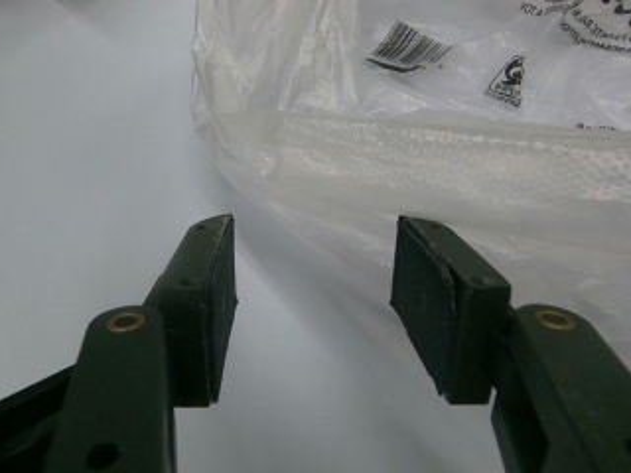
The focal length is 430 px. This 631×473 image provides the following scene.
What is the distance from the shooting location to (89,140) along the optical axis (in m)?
0.214

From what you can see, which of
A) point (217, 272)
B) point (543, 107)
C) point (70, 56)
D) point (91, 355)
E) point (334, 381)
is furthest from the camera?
point (70, 56)

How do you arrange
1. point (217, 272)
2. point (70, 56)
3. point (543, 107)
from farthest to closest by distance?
1. point (70, 56)
2. point (543, 107)
3. point (217, 272)

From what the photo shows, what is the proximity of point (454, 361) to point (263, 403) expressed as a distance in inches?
3.23

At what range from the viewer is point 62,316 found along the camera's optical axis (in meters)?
0.169

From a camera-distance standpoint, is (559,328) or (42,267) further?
(42,267)

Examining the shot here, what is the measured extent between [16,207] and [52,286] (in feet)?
0.184

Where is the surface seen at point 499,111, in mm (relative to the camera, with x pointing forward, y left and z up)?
(176, -74, 50)

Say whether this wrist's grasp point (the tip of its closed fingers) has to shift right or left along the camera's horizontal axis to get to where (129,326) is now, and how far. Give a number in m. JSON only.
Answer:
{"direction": "left", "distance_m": 0.032}

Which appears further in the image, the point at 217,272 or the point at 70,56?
the point at 70,56

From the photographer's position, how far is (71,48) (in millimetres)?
256

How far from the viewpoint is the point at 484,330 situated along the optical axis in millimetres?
76

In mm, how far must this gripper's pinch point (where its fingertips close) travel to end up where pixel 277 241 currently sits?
58

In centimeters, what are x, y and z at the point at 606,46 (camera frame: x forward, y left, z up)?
(18.2, -11.9, 7.8)

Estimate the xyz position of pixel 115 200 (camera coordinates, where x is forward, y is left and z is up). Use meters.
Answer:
(0.193, 0.093, 0.017)

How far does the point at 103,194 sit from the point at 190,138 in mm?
48

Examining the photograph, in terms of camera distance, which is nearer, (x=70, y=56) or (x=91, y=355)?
(x=91, y=355)

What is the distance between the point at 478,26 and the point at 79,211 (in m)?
0.201

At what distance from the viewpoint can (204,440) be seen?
0.453 ft

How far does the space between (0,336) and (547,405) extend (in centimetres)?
19.7

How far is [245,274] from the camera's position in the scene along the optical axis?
16.3 centimetres

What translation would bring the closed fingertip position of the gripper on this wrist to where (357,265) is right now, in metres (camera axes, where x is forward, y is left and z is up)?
(0.039, -0.012, -0.004)

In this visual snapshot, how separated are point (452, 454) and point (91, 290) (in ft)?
0.478

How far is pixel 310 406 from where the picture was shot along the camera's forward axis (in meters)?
0.137

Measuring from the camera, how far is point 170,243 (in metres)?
0.176

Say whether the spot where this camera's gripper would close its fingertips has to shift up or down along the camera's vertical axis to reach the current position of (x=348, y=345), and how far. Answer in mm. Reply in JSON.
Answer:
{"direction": "down", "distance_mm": 30}

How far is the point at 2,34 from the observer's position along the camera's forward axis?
0.279 meters
